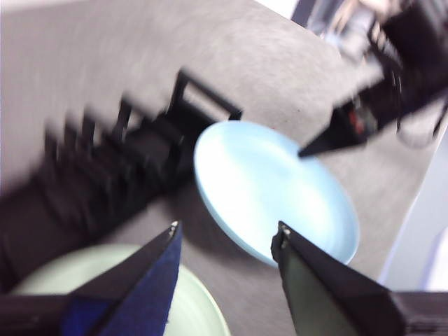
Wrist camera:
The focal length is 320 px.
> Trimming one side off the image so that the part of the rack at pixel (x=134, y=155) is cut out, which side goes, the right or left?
left
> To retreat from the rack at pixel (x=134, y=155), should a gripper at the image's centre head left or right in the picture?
right
